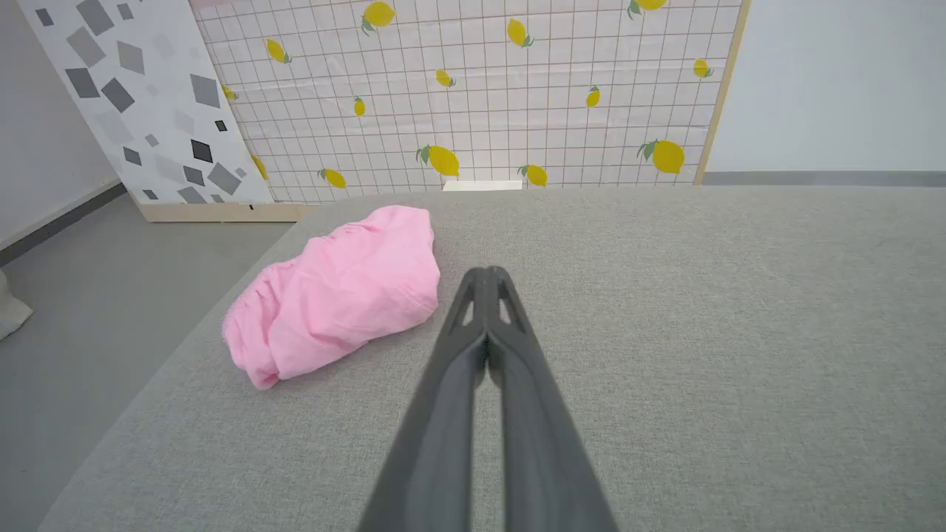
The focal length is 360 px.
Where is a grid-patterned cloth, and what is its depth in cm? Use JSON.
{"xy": [514, 119], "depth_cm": 90.7}
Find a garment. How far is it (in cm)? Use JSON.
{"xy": [343, 296], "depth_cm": 24.7}
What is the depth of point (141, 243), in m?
1.214
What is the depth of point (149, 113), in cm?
101.3
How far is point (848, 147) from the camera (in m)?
1.003
